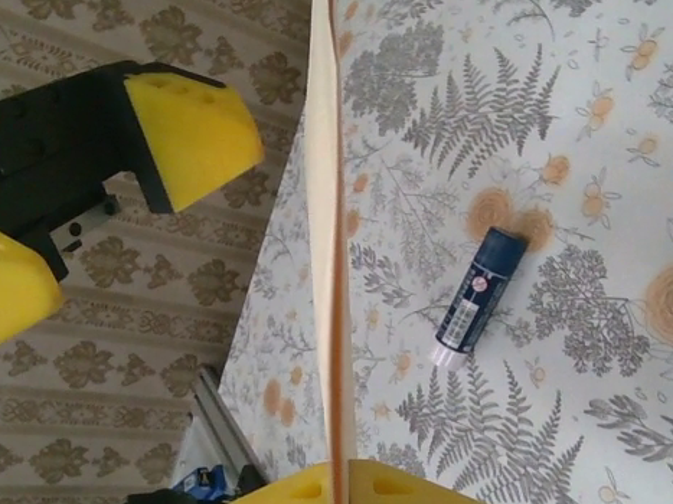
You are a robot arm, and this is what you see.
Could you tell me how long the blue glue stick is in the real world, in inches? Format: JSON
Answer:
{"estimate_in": 3.8}
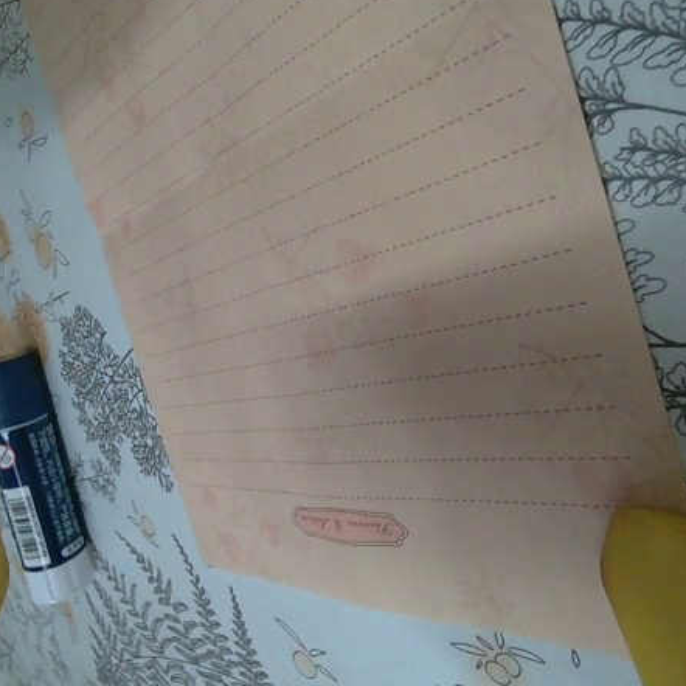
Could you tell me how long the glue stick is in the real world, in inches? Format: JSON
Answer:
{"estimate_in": 3.8}
